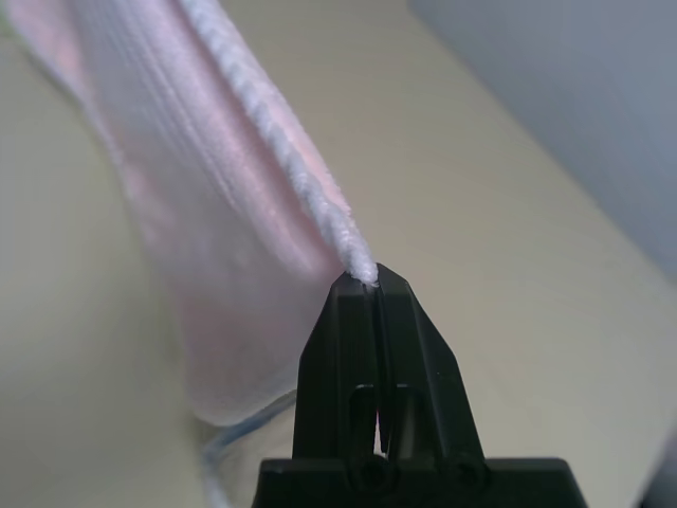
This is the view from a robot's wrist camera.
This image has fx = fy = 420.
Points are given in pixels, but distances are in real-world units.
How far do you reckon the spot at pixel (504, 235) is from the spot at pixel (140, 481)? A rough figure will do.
534 mm
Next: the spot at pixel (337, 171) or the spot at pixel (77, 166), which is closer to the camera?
The spot at pixel (77, 166)
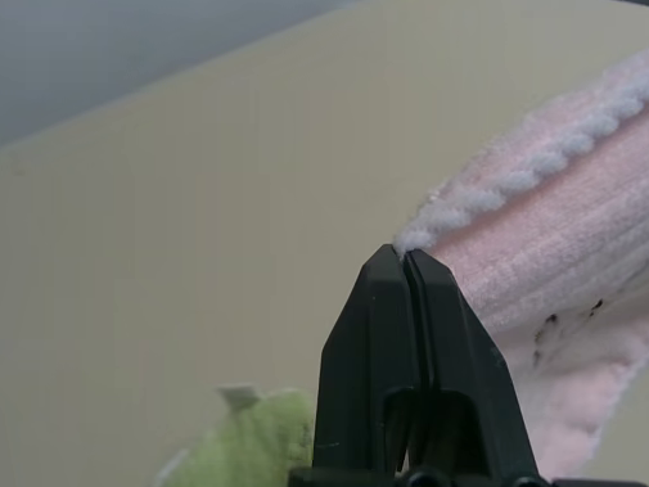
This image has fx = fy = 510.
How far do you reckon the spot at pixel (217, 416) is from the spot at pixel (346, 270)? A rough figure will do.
158 mm
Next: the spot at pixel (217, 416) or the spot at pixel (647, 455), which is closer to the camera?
The spot at pixel (647, 455)
